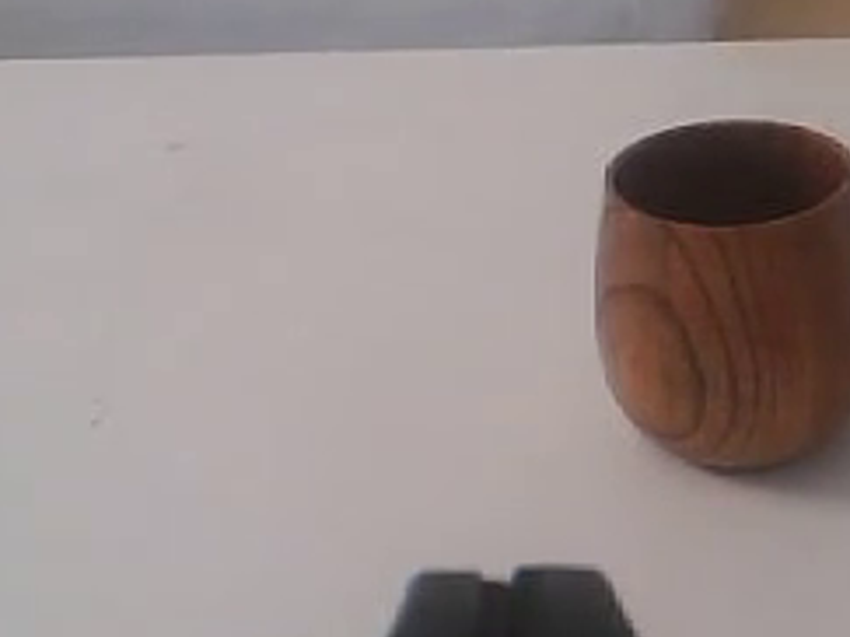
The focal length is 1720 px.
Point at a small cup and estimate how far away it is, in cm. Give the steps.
Position in the image: (736, 302)
Edge pixels: (736, 120), (736, 467)
Apparent span = 467 - 120 = 347 px
Physical span ~ 9.2 cm
Depth = focal length * physical span / apparent span = 1720 * 9.2 / 347 = 45.6 cm
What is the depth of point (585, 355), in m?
0.517
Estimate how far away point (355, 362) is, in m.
0.522
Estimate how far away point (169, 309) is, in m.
0.562
